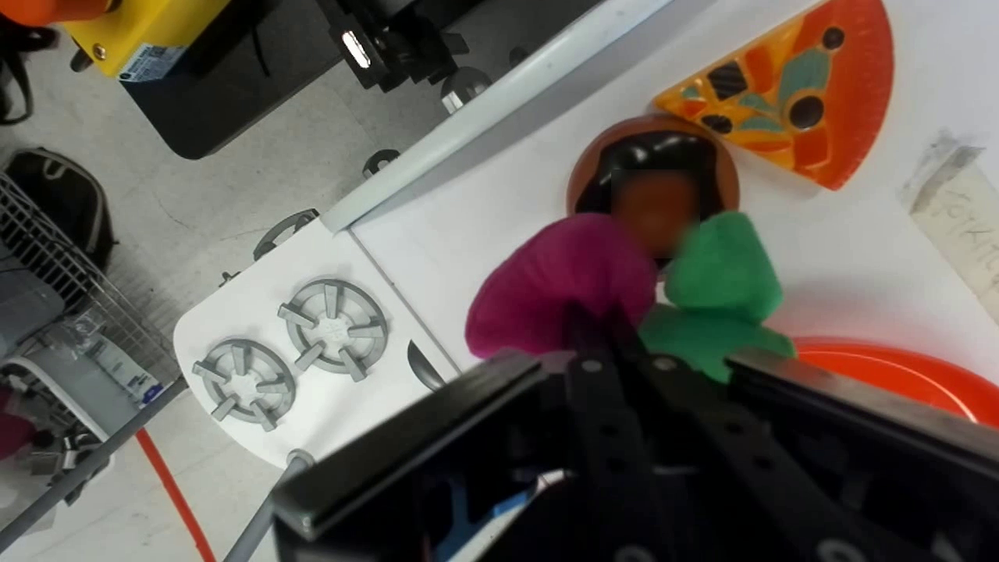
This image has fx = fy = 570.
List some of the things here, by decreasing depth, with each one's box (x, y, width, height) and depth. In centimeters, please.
black backpack: [0, 148, 115, 164]; 119.6 cm
wire basket: [0, 173, 181, 214]; 115.4 cm
white toy stove: [174, 221, 284, 247]; 74.3 cm
yellow box: [63, 0, 166, 82]; 28.8 cm
red plate: [795, 338, 204, 90]; 22.5 cm
brown toy donut: [567, 114, 172, 147]; 19.5 cm
toy pizza slice: [655, 0, 239, 190]; 18.4 cm

